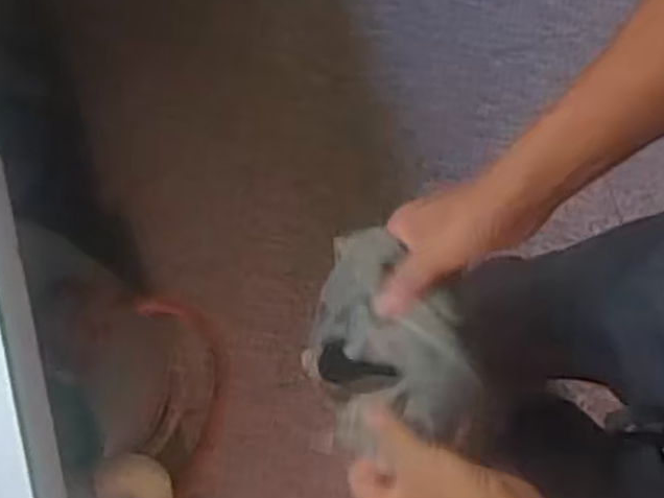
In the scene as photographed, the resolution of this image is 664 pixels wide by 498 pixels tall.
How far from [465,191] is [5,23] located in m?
0.95

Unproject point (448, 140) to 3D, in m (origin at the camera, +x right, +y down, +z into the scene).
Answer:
(0.206, -0.195, 1.531)

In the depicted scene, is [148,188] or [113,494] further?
[148,188]

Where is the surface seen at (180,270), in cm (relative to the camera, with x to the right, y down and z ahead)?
(-24.6, 3.6, 132.7)

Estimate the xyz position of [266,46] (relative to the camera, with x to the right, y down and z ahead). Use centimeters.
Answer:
(-12.0, -36.3, 150.4)

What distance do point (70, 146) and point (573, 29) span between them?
90.9cm

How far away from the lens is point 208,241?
1.36 metres

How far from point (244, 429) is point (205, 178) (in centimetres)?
43.2

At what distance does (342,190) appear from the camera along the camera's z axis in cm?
147.9

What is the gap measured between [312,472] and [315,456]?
0.079 ft

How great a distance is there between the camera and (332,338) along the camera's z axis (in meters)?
0.62

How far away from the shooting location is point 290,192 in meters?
1.46

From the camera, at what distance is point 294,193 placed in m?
1.46

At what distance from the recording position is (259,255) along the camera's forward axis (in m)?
1.39

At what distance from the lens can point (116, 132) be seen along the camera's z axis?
1357 millimetres

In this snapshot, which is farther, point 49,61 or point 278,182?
point 278,182

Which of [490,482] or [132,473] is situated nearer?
[490,482]

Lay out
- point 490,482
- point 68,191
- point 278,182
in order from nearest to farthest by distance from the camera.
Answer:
1. point 490,482
2. point 68,191
3. point 278,182

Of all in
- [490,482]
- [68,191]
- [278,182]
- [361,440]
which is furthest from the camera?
[278,182]

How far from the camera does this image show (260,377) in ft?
4.21

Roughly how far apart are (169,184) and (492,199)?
922 mm

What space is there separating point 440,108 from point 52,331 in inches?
39.95

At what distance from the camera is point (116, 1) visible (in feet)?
4.65
